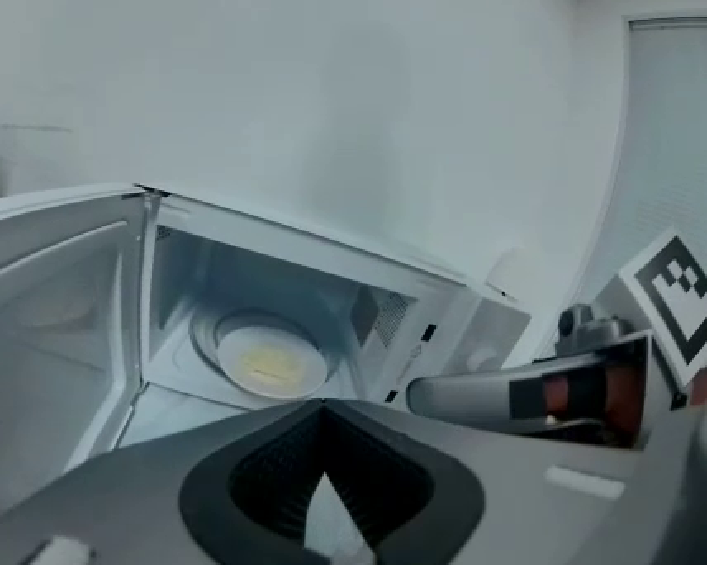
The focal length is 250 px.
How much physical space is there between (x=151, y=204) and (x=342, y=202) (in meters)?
0.531

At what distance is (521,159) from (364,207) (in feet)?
2.063

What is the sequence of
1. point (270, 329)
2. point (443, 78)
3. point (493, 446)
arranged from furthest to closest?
point (443, 78) → point (270, 329) → point (493, 446)

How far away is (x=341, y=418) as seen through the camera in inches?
3.50

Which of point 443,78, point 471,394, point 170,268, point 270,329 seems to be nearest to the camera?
point 471,394

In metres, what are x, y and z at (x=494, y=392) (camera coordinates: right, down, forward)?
(0.070, 0.053, 0.109)

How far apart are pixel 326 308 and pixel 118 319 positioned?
396 millimetres

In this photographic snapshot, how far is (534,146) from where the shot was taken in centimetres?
76.1

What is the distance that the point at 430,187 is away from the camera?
0.723 meters

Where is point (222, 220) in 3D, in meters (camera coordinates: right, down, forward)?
(-0.114, -0.055, 0.197)

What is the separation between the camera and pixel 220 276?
455 millimetres

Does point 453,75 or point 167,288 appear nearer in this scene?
point 167,288

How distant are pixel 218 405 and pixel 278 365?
95mm

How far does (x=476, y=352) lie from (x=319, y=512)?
246 millimetres

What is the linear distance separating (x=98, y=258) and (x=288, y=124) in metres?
0.552

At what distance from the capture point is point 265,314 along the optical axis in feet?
1.471

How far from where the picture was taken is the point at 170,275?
0.863 feet

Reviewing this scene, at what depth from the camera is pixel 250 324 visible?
15.83 inches

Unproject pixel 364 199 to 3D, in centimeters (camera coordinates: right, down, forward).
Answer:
(3.2, -23.3, 67.8)

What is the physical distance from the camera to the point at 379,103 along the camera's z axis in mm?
576

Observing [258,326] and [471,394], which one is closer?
[471,394]

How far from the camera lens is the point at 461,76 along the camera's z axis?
60.0 cm

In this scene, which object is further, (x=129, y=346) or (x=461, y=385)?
(x=129, y=346)
